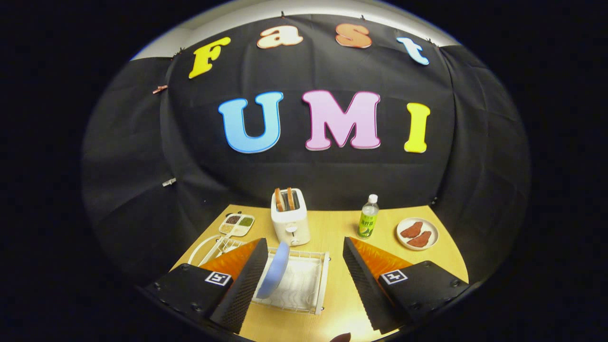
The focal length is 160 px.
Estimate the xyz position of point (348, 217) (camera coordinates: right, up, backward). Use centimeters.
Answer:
(18.6, -21.2, -67.3)

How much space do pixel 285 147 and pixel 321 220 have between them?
409mm

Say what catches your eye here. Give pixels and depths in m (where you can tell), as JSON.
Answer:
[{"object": "white wire dish rack", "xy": [304, 280]}, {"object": "smooth wooden table", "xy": [337, 285], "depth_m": 0.351}]

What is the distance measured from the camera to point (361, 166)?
0.70 metres

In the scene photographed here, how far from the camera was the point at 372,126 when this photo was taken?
612 mm

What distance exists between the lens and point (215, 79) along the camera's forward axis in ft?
1.71

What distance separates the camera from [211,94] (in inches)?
21.95

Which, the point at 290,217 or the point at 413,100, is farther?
the point at 413,100

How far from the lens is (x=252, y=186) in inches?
30.66

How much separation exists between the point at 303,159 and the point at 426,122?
0.67 metres

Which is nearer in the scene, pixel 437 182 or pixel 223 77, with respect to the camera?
pixel 223 77

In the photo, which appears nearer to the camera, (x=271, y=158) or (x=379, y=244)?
(x=379, y=244)

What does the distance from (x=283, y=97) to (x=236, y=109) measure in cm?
23.1

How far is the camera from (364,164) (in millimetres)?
694

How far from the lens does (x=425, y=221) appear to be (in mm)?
528

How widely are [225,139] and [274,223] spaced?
1.716 feet

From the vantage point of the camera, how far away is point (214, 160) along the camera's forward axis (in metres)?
0.72

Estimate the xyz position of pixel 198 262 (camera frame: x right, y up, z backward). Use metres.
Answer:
(-0.420, -0.373, -0.391)
